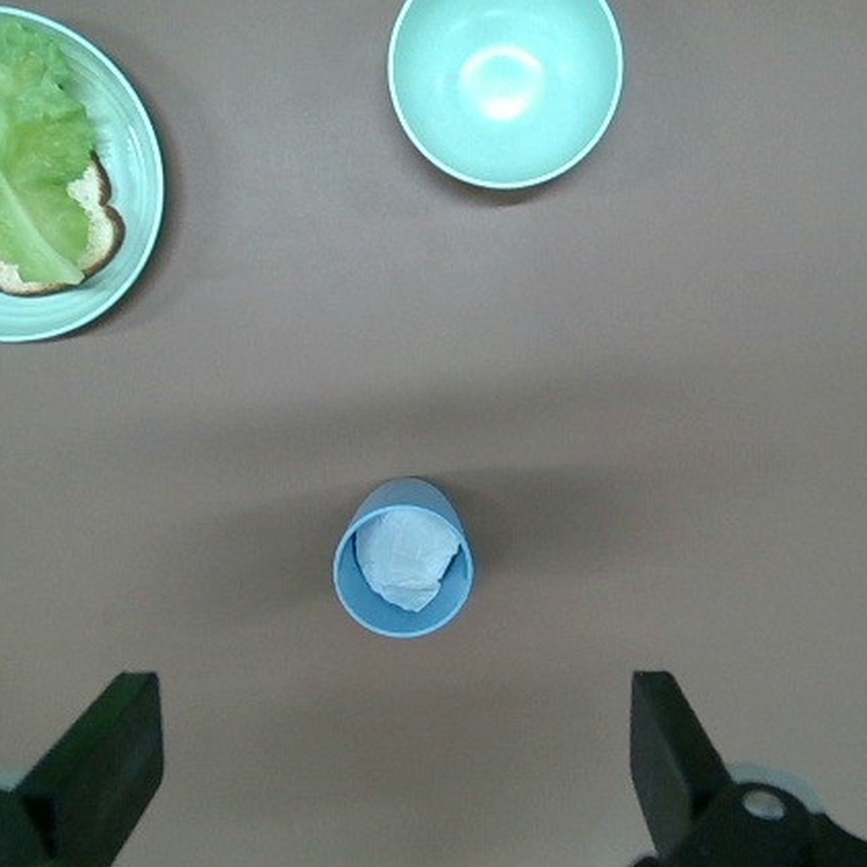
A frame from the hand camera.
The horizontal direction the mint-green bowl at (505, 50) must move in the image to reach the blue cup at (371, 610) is left.
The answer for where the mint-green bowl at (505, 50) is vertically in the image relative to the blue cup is up.
